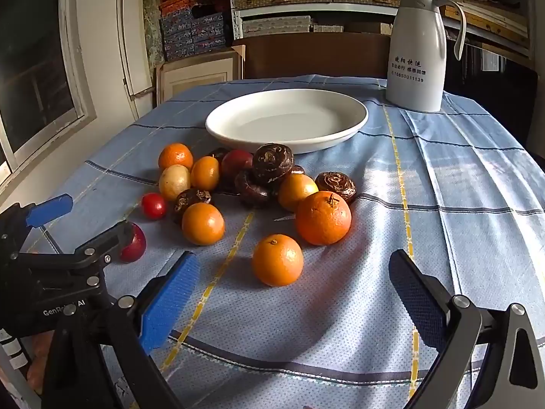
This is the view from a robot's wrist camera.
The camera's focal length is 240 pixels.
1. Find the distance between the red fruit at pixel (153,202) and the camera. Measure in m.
0.215 meters
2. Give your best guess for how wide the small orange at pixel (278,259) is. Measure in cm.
3.5 centimeters
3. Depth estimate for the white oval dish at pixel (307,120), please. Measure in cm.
39.7 centimeters
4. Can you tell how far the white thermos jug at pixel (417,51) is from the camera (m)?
0.379 meters
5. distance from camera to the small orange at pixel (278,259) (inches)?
5.9 inches
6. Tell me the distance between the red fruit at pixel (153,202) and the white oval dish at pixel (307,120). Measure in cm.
28.3 centimeters
